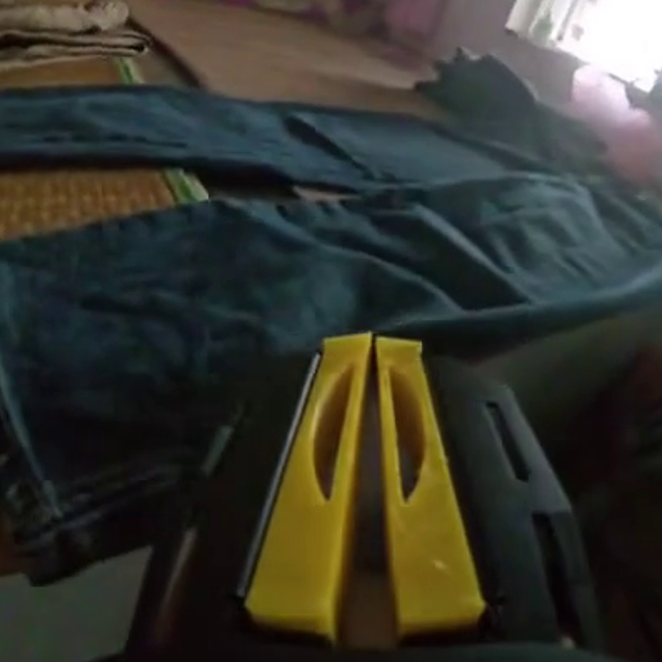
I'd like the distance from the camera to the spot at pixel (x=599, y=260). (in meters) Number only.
0.437

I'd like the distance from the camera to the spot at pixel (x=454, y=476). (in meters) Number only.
0.079

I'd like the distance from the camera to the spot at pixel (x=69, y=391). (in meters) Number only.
0.153

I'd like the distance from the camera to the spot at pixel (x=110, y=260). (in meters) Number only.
0.199

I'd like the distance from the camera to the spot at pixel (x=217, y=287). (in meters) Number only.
0.210

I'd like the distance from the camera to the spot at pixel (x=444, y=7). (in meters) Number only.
1.578

